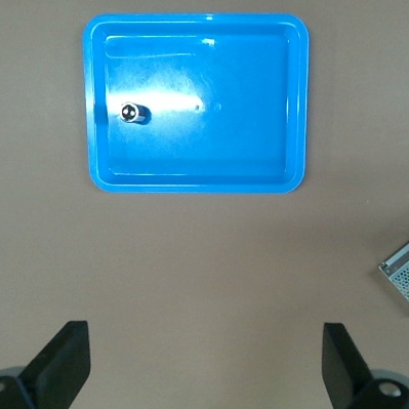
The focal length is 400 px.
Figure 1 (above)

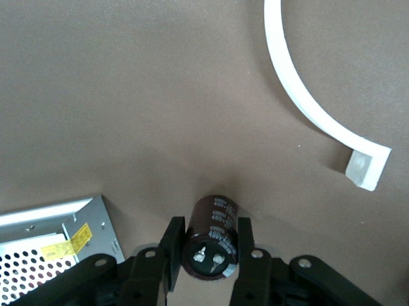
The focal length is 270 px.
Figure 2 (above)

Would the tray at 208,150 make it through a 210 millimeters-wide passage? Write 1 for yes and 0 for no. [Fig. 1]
0

